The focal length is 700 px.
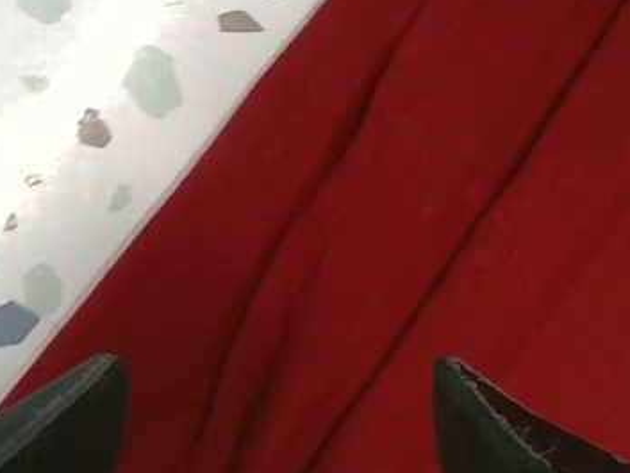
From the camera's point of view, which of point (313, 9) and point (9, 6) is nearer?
point (9, 6)

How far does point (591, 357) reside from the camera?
0.249 m

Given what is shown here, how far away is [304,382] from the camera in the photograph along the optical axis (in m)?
0.205

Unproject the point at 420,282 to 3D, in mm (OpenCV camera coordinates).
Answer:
(34, 15, 223)

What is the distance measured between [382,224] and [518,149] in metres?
0.059

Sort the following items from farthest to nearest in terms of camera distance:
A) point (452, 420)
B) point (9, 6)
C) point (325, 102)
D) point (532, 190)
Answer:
point (532, 190)
point (325, 102)
point (9, 6)
point (452, 420)

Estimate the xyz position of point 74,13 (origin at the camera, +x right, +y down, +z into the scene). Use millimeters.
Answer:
(-67, -61, 193)

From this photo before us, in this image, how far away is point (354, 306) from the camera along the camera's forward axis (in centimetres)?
21.4

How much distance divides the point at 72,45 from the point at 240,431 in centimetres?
11.7

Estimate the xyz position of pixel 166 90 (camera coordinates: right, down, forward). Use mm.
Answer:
(-43, -42, 201)

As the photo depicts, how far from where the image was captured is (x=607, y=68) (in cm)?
25.3

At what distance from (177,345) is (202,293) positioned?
1.6cm

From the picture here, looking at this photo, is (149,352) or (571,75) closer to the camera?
(149,352)

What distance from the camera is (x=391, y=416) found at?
8.65 inches

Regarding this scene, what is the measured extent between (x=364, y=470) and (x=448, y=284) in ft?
0.214

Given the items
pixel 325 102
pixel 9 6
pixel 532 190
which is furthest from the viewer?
pixel 532 190

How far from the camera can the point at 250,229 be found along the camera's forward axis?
0.203 m

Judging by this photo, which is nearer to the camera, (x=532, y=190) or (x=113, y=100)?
(x=113, y=100)

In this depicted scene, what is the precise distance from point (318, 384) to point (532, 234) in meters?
0.092

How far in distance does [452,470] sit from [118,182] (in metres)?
0.122

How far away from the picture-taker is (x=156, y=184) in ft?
0.656

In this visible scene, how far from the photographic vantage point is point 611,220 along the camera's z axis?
0.253 meters

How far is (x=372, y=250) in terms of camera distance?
0.216 meters
